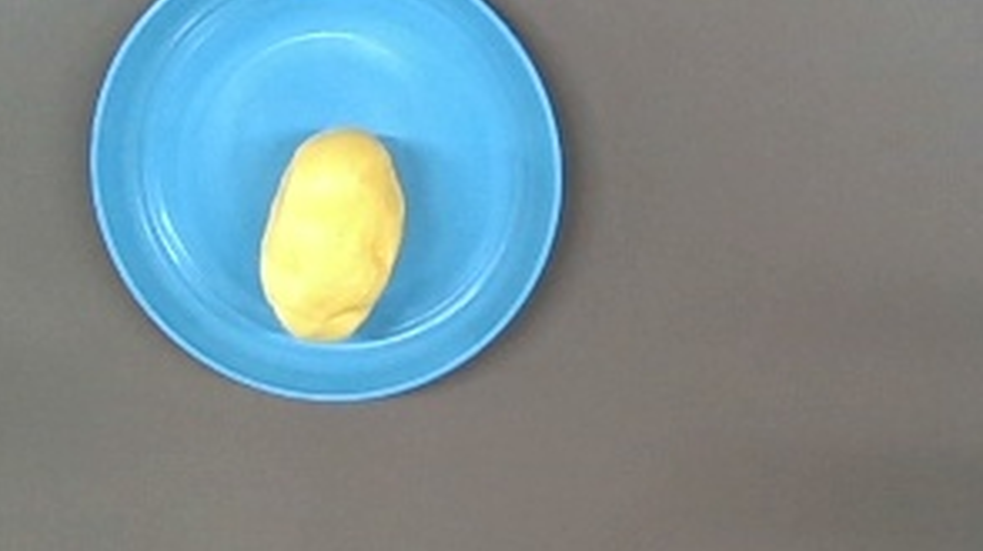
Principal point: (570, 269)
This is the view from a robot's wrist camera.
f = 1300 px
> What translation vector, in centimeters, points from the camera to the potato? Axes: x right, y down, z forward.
(-9.5, -1.2, 51.8)
